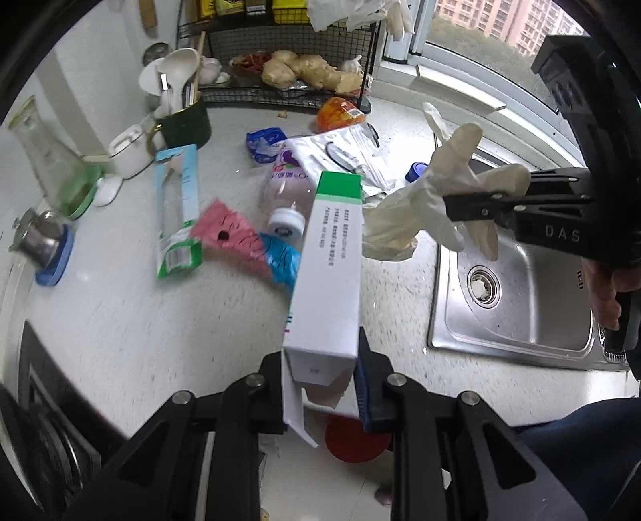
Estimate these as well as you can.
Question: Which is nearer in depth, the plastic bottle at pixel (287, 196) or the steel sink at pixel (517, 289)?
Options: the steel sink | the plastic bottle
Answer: the plastic bottle

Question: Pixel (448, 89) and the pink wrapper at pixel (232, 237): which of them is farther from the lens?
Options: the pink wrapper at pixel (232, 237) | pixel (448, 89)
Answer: pixel (448, 89)

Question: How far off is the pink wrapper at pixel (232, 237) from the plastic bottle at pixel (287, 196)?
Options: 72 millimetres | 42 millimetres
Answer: 72 millimetres

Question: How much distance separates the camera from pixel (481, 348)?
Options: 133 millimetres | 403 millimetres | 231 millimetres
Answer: 231 millimetres

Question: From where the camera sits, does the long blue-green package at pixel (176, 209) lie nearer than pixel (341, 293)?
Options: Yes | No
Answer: No

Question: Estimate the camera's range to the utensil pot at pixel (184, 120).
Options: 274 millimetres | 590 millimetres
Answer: 274 millimetres

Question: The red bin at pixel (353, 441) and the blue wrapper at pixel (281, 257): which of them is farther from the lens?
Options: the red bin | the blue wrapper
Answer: the red bin

